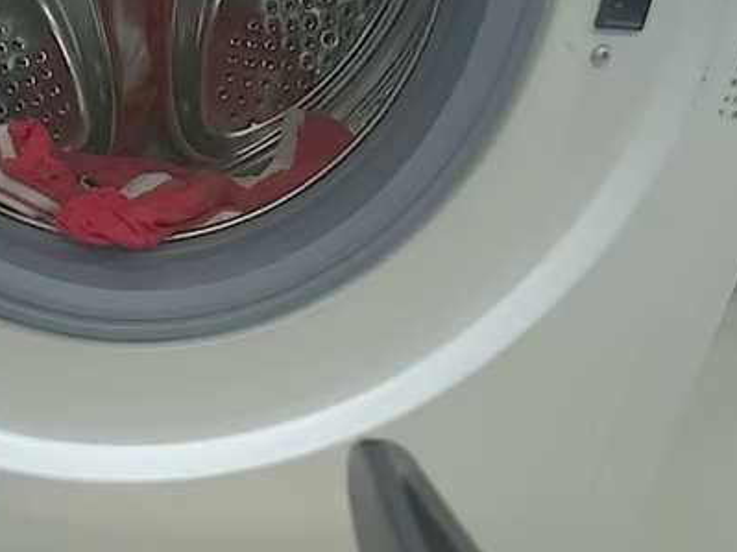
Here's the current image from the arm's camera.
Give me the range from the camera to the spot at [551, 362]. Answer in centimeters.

Approximately 45.1 centimeters

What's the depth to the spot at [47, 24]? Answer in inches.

Approximately 25.6 inches

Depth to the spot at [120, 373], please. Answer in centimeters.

Approximately 41.6 centimeters

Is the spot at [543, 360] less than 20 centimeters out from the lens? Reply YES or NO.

NO

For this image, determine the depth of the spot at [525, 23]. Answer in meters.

Approximately 0.372 meters

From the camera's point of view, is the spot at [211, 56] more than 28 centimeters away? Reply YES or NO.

YES

